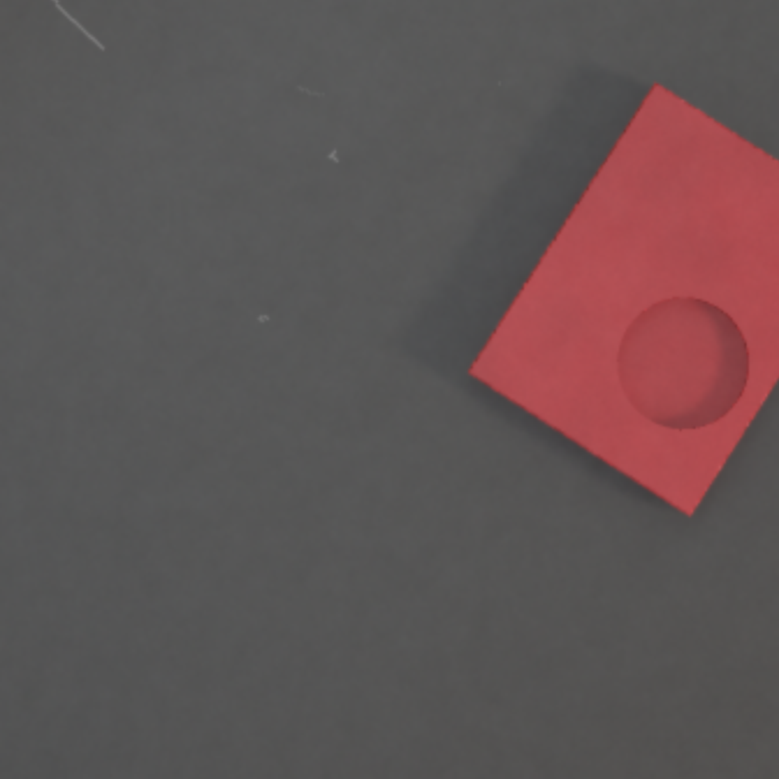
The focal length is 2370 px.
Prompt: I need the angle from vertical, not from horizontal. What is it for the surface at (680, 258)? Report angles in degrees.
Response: 90

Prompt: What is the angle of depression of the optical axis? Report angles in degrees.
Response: 86

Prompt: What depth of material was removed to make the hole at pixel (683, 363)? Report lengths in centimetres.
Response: 0.4

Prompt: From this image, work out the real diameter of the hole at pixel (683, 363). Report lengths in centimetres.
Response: 3.0

